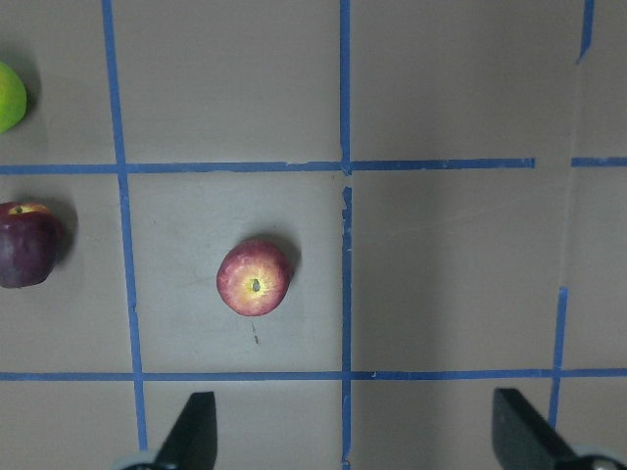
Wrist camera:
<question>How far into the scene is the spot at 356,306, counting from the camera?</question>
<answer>50.9 centimetres</answer>
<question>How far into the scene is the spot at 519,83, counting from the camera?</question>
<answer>46.5 centimetres</answer>
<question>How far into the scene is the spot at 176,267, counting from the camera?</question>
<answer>50.3 centimetres</answer>
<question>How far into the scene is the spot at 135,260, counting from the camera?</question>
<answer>50.2 centimetres</answer>
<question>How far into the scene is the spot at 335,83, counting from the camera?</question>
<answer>46.7 centimetres</answer>
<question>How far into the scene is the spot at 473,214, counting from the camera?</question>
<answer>48.9 centimetres</answer>
